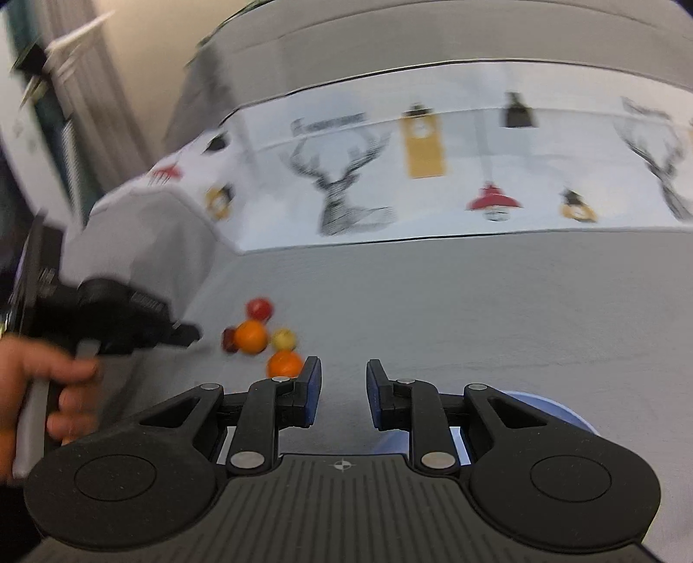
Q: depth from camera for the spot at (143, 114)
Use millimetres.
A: From the lens, the spot at (143, 114) is about 788 mm away.
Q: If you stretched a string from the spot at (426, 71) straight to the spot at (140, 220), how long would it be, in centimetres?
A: Measured in 3D, the distance from the spot at (426, 71) to the spot at (140, 220) is 49.4 cm.
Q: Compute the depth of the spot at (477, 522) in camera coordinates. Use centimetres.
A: From the lens, the spot at (477, 522) is about 4.0 cm away.
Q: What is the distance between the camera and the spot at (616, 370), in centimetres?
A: The depth of the spot at (616, 370) is 21.4 cm.
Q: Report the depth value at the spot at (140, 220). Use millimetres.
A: Looking through the camera, the spot at (140, 220) is about 381 mm away.
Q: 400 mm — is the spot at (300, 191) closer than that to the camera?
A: No
